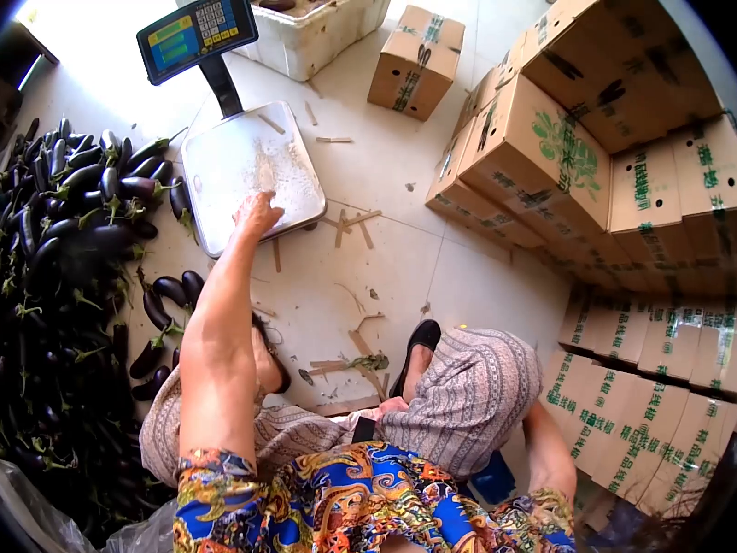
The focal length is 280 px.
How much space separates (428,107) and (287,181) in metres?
0.41

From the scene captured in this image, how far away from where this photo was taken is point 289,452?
0.36m

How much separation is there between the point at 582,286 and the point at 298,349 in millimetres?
913

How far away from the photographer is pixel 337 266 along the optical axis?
689mm

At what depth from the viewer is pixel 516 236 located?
24.98 inches

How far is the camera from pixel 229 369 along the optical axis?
0.25 meters

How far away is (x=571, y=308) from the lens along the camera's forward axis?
2.531ft

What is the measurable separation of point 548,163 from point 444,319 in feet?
1.55

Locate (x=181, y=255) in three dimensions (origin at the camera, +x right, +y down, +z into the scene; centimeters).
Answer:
(-48.6, -5.6, 62.1)

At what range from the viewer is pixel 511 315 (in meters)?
0.77

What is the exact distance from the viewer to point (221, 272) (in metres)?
0.31

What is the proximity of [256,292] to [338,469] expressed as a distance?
489mm

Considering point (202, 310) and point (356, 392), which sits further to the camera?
point (356, 392)

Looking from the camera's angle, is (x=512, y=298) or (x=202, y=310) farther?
(x=512, y=298)

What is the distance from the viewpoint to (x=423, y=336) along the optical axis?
0.69 metres

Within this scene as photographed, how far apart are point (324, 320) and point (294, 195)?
1.004ft

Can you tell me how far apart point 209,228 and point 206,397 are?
0.45 m

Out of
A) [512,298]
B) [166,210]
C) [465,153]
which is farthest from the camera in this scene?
[512,298]

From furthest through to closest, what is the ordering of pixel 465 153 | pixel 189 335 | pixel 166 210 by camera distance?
pixel 166 210
pixel 465 153
pixel 189 335

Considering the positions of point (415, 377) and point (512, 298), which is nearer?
point (415, 377)

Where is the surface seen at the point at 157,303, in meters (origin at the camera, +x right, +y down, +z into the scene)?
(-0.557, 0.071, 0.591)

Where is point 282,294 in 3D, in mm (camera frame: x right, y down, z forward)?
(-210, 44, 665)

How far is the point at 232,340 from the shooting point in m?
0.27
